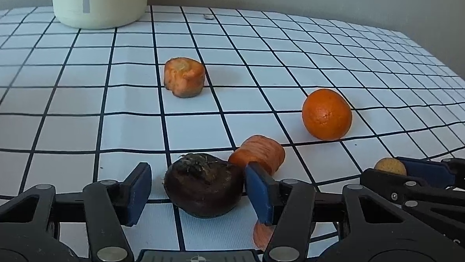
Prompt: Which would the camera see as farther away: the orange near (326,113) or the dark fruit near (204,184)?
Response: the orange

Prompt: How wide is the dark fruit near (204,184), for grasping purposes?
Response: around 43 mm

